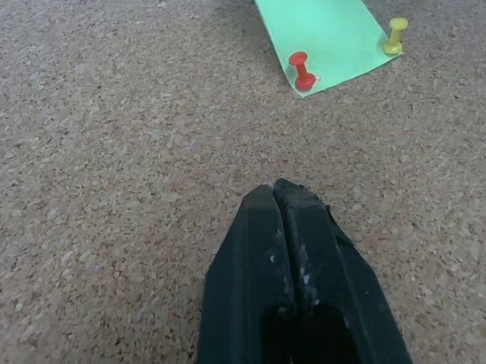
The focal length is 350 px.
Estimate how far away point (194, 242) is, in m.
0.098
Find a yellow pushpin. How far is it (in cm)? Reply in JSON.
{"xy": [398, 24], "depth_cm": 13.3}
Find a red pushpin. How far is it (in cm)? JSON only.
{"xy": [305, 80], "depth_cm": 13.1}
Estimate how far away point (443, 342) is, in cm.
8.3
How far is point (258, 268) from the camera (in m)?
0.062
